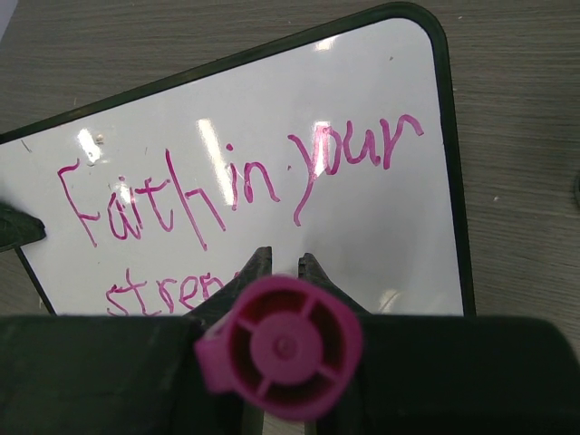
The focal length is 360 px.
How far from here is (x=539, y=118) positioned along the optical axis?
0.242m

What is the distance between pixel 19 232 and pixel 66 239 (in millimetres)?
30

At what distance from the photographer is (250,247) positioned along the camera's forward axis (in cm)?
19.7

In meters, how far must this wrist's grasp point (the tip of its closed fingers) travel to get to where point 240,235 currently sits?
0.053

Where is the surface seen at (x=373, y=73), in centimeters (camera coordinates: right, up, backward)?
(3.4, 5.9, -14.6)

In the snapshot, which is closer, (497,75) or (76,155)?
(76,155)

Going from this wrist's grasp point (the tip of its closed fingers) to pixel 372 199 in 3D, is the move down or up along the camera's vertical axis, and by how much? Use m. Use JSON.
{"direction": "up", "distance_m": 0.026}

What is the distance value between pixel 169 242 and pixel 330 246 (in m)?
0.098

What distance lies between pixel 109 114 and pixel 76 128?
0.086ft

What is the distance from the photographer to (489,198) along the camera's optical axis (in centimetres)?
24.1

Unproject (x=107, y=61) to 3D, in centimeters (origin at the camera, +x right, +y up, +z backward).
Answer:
(-23.1, 19.5, -44.0)

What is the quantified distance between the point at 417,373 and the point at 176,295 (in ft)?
0.713

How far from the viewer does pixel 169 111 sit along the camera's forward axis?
180mm

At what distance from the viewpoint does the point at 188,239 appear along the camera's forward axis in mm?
208

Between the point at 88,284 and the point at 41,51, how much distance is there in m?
0.439

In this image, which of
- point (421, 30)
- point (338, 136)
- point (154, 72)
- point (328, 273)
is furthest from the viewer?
point (154, 72)

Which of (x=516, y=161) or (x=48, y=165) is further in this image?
(x=516, y=161)

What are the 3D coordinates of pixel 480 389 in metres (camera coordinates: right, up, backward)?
(0.016, -0.015, -0.030)

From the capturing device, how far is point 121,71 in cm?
42.3

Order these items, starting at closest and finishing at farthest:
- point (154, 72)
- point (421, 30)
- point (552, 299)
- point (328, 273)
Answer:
point (421, 30)
point (328, 273)
point (552, 299)
point (154, 72)

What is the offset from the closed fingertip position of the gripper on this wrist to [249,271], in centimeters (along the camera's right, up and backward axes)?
(-1.1, 0.0, 3.2)

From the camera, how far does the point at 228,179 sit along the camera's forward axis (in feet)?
0.606

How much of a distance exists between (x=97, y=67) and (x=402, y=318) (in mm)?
521

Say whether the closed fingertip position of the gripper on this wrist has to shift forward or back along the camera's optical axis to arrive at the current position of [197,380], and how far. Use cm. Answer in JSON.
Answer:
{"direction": "back", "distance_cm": 10.5}

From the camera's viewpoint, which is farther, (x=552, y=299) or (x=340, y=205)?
(x=552, y=299)

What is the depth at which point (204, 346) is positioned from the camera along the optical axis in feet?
0.143

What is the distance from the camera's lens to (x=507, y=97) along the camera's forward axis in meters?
0.253
